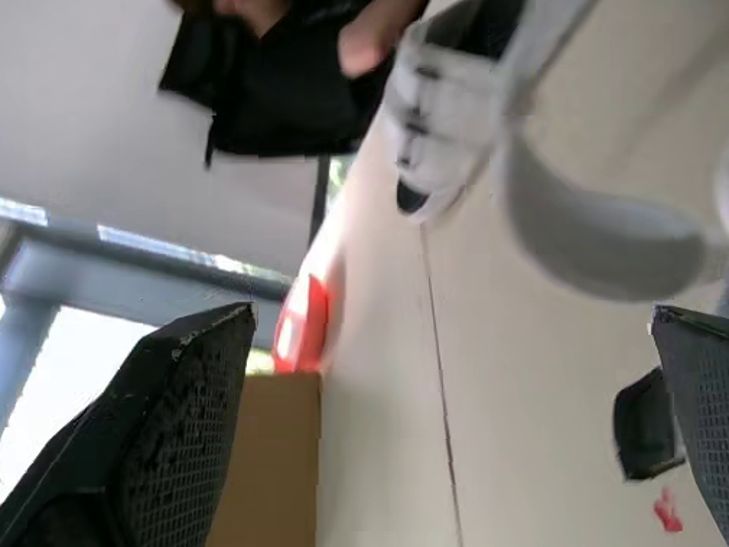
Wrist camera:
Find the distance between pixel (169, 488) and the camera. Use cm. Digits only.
7

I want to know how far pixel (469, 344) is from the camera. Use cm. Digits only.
31

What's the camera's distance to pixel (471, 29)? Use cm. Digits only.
37

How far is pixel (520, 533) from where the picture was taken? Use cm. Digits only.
22

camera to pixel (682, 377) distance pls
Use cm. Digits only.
9

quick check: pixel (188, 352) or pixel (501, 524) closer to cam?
pixel (188, 352)

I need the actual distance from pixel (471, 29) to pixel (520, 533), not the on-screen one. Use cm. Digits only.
30

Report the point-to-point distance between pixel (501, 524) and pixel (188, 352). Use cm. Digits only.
21

